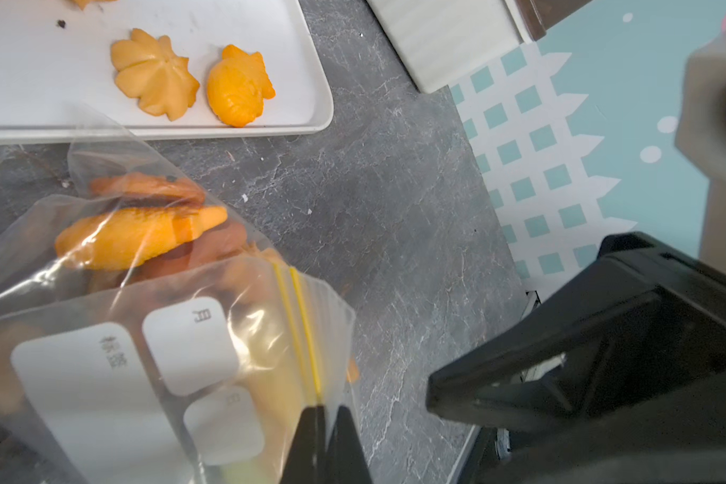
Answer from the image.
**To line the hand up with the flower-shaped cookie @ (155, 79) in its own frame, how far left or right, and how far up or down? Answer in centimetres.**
8.1cm left / 6.9cm up.

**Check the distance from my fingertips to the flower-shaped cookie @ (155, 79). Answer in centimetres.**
Roughly 16.4cm.

